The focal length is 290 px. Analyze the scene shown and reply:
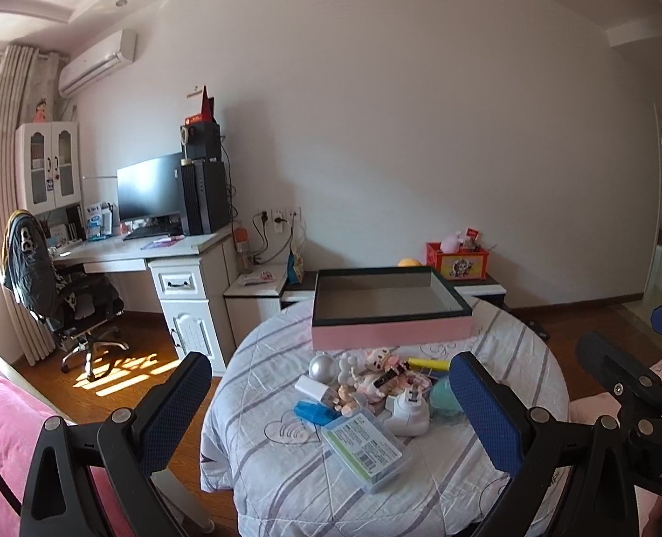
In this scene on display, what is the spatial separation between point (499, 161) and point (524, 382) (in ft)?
5.249

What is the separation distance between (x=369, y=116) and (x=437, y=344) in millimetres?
1393

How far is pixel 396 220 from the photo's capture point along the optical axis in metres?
1.621

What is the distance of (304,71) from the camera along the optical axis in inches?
54.00

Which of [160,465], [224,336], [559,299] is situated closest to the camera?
[160,465]

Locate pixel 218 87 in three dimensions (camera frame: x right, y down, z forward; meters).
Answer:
(-0.680, -1.108, 1.399)

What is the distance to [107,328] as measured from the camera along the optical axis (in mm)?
1624

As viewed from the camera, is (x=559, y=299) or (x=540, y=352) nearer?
(x=540, y=352)

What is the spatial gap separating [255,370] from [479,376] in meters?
0.390

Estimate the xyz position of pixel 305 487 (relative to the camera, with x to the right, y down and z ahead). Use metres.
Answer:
(-0.026, 0.225, 0.230)

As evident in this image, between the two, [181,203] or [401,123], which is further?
[401,123]

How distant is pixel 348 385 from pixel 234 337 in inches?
49.87

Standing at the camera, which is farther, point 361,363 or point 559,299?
point 559,299

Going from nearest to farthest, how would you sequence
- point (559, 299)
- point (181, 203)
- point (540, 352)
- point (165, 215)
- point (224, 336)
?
1. point (540, 352)
2. point (181, 203)
3. point (224, 336)
4. point (165, 215)
5. point (559, 299)

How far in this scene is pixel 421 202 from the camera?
158.2cm

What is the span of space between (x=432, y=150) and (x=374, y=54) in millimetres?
674

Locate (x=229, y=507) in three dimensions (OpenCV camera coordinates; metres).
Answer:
(-0.353, 0.833, 0.691)

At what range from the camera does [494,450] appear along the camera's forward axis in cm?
6.7

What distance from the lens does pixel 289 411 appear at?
1.108 feet

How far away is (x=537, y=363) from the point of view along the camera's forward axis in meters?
0.365

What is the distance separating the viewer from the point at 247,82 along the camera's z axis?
139.2 centimetres

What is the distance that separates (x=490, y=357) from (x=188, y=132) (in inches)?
60.17

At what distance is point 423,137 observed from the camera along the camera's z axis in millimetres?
1467
